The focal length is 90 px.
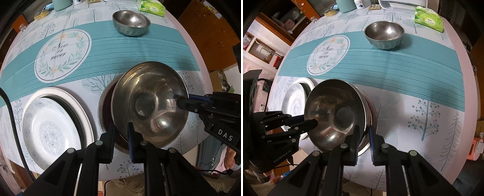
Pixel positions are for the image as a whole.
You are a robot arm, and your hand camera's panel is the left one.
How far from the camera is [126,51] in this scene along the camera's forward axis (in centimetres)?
22.0

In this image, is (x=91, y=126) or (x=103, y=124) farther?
(x=91, y=126)

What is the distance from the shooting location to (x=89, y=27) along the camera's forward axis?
0.730 feet

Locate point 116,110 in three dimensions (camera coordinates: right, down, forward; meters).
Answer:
(-0.004, 0.010, 0.115)

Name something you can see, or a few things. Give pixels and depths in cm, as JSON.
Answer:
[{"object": "small steel bowl", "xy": [131, 22], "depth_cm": 20.7}, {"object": "white plate", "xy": [48, 132], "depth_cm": 15.7}, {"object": "bench", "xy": [188, 45], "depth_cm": 26.6}, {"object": "tilted steel bowl", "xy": [150, 105], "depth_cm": 14.8}]

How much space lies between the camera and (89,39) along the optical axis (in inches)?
8.46

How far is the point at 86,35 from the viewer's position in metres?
0.216

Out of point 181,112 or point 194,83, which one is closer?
point 181,112

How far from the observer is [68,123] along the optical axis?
158 mm

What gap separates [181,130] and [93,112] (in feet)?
0.570

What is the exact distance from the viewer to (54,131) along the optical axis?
0.160 metres

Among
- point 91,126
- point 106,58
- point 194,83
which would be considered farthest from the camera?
point 194,83

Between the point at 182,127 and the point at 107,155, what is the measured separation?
127 millimetres

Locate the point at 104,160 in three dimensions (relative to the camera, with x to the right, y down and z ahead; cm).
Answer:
(-1.3, 4.9, 6.5)

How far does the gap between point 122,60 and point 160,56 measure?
0.118 m

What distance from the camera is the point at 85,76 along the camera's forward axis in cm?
19.9

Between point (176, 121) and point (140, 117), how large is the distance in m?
0.064

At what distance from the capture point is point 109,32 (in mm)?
225
